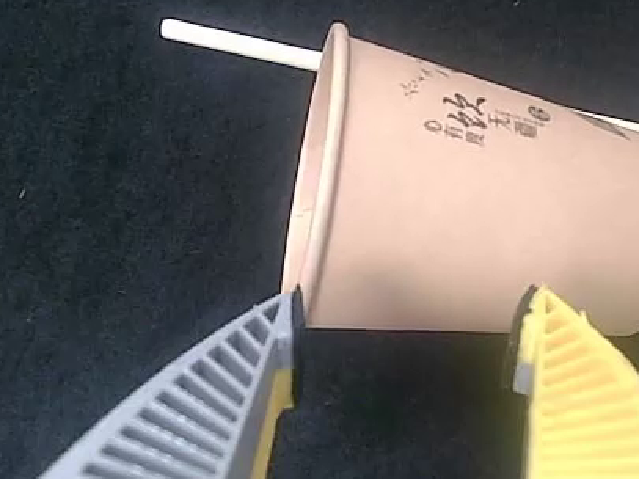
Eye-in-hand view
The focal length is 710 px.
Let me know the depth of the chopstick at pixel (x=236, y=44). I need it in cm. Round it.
In this image, the depth of the chopstick at pixel (x=236, y=44) is roughly 22cm.
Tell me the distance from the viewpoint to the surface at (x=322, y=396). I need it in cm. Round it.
From the viewpoint of this photo, the surface at (x=322, y=396) is 21cm away.
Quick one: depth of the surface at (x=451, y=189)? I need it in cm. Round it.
Relative to the camera, the surface at (x=451, y=189) sits at a depth of 15cm.
